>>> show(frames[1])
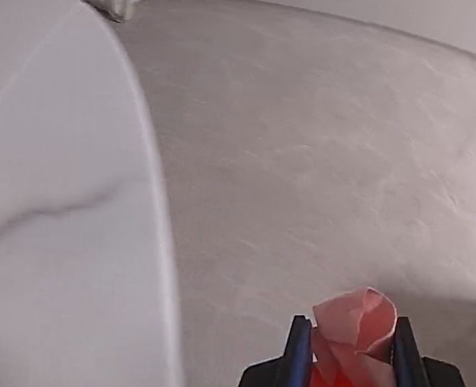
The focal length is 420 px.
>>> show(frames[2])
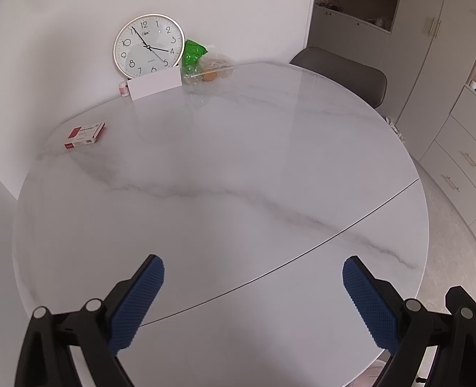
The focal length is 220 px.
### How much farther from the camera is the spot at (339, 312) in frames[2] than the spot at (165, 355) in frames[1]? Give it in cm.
8.7cm

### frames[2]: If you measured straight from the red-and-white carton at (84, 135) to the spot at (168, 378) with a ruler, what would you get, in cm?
65.8cm

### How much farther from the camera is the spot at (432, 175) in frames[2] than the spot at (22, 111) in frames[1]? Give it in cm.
107.0cm

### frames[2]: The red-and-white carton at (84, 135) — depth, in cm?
54.4cm

